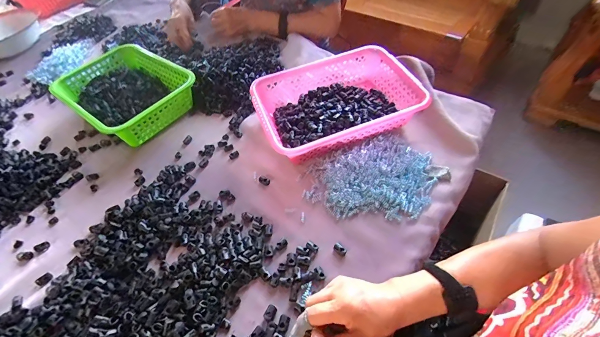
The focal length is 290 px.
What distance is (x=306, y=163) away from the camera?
569mm

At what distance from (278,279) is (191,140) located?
0.361 meters

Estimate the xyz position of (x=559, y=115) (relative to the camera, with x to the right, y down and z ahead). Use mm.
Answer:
(1044, -215, 1170)

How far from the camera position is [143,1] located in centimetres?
119.5

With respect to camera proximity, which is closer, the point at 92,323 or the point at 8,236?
the point at 92,323

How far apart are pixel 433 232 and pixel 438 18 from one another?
3.630 ft

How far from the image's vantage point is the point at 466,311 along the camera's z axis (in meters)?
0.351

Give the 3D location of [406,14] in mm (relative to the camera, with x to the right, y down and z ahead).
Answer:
(471, -683, 1291)

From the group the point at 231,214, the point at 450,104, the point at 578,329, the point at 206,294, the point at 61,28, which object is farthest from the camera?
the point at 61,28

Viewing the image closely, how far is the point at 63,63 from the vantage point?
855 millimetres

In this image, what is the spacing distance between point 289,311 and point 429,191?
0.300m

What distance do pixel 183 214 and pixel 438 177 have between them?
0.448 metres

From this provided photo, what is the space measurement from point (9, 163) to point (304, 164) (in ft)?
1.936

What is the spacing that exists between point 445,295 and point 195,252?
1.170ft

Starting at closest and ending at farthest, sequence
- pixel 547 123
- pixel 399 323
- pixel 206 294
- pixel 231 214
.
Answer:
pixel 399 323, pixel 206 294, pixel 231 214, pixel 547 123

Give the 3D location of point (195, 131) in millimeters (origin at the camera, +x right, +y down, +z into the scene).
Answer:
(-232, -83, 643)

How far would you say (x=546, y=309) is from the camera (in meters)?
0.234

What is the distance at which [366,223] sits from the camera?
47.0 cm

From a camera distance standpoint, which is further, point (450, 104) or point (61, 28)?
point (61, 28)

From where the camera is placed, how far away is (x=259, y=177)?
0.543 metres

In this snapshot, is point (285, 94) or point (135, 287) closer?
point (135, 287)

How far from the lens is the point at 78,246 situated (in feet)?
1.584

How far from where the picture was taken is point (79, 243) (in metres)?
0.486
